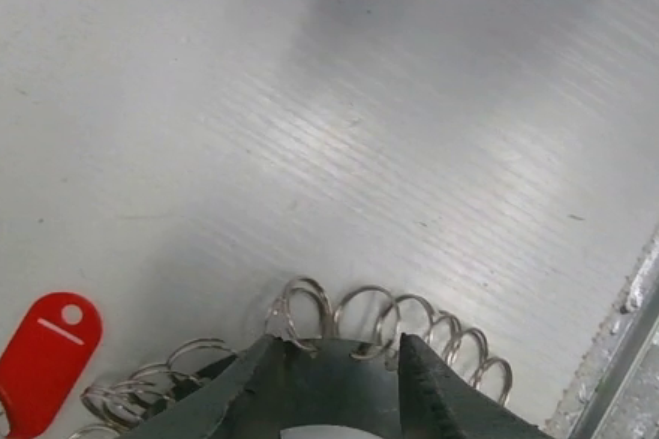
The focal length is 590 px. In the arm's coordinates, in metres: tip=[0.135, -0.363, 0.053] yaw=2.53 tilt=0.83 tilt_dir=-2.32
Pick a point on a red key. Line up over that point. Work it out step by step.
Red key: at (51, 346)
Spot straight below the gripper: (328, 325)
Gap right in the image: about -0.083 m
Gap up in the image: about -0.006 m
Image right, in the arm's axes = (cos(yaw), sin(yaw)) = (cos(2.53), sin(2.53)) = (-0.819, 0.574)
Image up, in the arm's axes = (-sin(yaw), cos(yaw)) = (-0.574, -0.819)
Move = gap right * image right + gap up * image up = -0.083 * (-0.819, 0.574) + (-0.006) * (-0.574, -0.819) = (0.071, -0.043) m
Target = tip + move = (0.135, -0.363) + (0.071, -0.043) = (0.206, -0.406) m
Length of the move = sqrt(0.071^2 + (-0.043)^2) = 0.083 m
Lined up to begin with (within 0.02 m)? 0.083 >= 0.02, so no
